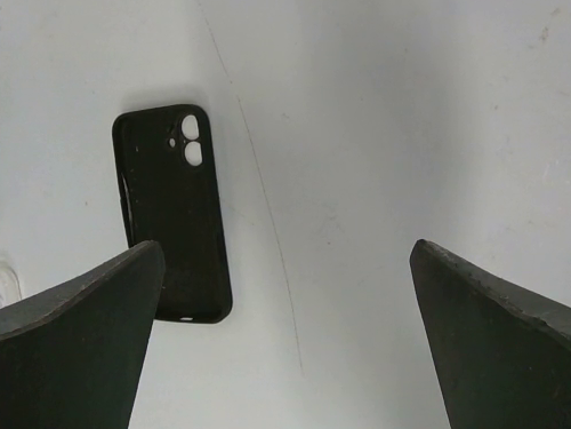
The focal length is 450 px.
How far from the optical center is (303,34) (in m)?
0.259

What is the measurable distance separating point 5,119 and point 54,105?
6.0 cm

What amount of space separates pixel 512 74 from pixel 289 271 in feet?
0.559

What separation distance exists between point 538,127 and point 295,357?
7.93 inches

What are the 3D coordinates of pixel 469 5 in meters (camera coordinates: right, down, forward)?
(0.094, -0.106, 0.221)

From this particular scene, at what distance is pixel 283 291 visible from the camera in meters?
0.296

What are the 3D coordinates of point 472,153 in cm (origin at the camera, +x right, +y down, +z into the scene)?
(9.9, -3.2, 23.5)

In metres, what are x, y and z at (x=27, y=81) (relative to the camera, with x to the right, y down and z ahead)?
(-0.207, -0.107, 0.355)

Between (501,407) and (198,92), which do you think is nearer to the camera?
(501,407)

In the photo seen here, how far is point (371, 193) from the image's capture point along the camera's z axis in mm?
260

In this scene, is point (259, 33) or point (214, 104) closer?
point (259, 33)

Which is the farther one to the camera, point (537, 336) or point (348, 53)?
point (348, 53)

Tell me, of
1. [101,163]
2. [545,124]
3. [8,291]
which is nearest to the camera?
[545,124]

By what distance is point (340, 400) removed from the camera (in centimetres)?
29.4

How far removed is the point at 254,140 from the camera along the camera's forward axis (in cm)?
28.4

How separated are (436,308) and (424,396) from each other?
17.3cm

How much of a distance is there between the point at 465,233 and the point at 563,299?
59 mm

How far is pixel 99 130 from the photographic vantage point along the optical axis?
33.4cm

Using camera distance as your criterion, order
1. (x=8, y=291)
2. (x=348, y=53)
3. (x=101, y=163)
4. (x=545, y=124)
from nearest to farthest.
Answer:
(x=545, y=124) < (x=348, y=53) < (x=101, y=163) < (x=8, y=291)

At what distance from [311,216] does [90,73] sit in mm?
198

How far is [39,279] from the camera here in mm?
392

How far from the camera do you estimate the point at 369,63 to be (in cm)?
24.7

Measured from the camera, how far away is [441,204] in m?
0.246
